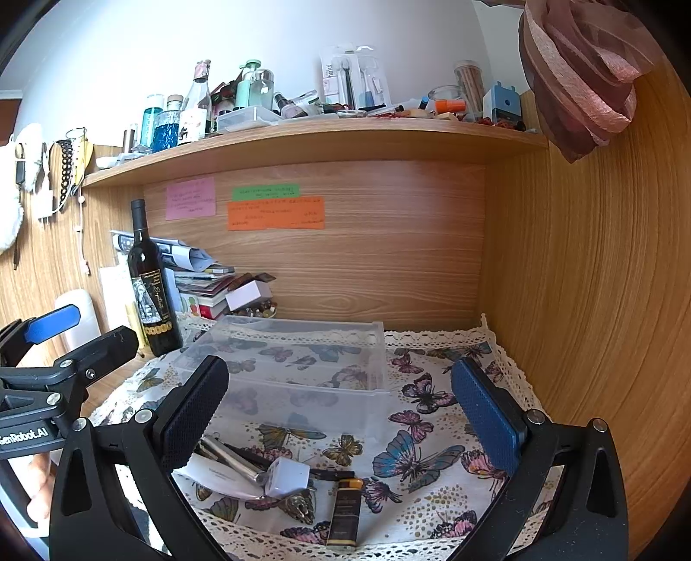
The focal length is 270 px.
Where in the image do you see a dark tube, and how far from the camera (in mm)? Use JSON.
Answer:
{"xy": [343, 509], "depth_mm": 168}

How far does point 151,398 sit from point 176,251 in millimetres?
259

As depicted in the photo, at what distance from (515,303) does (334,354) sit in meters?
0.30

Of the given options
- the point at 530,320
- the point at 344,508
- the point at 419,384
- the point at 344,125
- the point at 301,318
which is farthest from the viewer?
the point at 301,318

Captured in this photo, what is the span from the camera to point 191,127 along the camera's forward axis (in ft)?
0.95

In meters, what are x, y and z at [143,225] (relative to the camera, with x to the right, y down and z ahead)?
(-0.338, -0.105, 0.361)

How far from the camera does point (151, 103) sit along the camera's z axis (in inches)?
13.29

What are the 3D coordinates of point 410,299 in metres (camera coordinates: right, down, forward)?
(0.143, 0.026, 0.521)

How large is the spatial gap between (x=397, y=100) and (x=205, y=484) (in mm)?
617

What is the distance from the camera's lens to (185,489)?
17.2cm

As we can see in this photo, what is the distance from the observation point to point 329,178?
1.532 ft

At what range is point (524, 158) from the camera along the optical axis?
0.898 feet

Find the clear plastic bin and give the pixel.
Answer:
(302, 358)

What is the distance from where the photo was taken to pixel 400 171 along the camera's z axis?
44.7 cm

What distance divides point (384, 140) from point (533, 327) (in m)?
0.31

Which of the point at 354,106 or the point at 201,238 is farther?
the point at 201,238

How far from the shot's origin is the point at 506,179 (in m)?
0.34

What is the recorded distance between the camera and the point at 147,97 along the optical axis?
331 millimetres

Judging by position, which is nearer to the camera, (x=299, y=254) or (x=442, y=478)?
(x=442, y=478)
